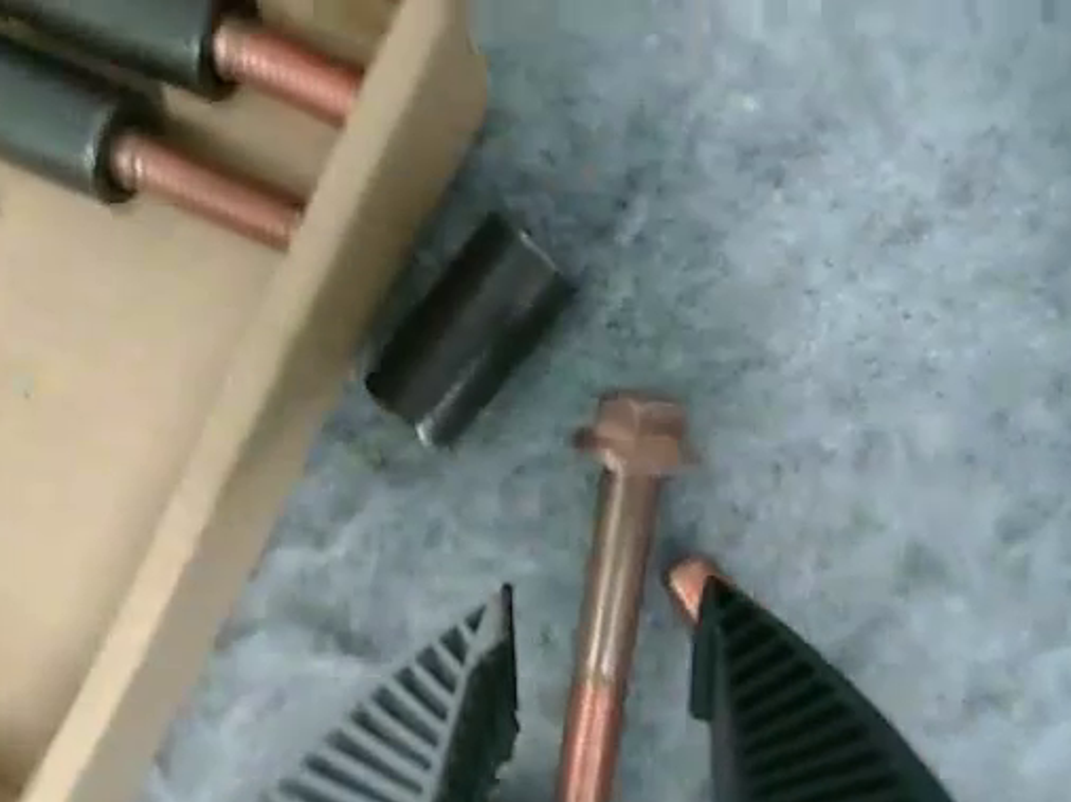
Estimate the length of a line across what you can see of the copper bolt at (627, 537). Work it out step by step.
Physical size ≈ 6.7 cm
Opposite edges: (615, 771), (635, 395)
Size in pixels = √((635 − 615)² + (771 − 395)²) = 377 px
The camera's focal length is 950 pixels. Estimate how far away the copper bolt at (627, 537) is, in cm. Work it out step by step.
Distance = focal length × physical size / size in pixels = 950 × 6.7 / 377 = 16.9 cm
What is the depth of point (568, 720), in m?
0.169
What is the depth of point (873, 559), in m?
0.169
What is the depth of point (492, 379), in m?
0.156
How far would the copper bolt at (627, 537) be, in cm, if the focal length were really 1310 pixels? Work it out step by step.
Distance = focal length × physical size / size in pixels = 1310 × 6.7 / 377 = 23.3 cm
